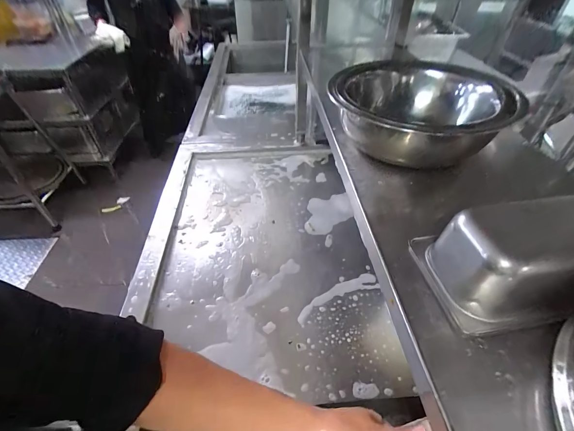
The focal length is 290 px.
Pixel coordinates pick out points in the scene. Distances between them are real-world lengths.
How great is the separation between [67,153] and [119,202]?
0.495m

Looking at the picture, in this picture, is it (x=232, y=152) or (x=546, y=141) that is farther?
(x=232, y=152)

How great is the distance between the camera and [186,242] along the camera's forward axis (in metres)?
0.735

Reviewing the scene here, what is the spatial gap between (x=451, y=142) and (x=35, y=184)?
8.955 feet

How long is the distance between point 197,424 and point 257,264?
39.5cm

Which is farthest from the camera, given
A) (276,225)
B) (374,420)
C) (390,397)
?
(276,225)

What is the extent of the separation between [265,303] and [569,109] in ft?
2.781

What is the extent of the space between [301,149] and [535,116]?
0.645 m

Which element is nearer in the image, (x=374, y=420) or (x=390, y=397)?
(x=374, y=420)

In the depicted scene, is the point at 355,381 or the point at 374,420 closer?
the point at 374,420

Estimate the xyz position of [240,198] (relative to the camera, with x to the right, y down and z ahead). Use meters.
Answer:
(-0.136, -0.051, 0.863)

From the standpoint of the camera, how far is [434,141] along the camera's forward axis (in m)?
0.365

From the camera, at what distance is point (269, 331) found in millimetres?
570

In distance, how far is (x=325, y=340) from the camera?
0.558 meters

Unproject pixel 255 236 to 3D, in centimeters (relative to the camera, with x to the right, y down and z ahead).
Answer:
(-8.2, 5.3, 75.3)

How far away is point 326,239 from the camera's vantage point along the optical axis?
746 millimetres

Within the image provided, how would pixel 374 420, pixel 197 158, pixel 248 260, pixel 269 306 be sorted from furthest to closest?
pixel 197 158 → pixel 248 260 → pixel 269 306 → pixel 374 420

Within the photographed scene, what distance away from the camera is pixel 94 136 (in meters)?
2.038

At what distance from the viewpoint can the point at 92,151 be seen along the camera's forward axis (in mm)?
2046

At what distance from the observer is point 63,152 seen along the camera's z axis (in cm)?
205.5

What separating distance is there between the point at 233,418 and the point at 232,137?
3.021ft

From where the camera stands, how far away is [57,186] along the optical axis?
2.164 metres

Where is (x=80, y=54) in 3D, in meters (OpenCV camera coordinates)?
(-1.409, -1.095, 1.992)
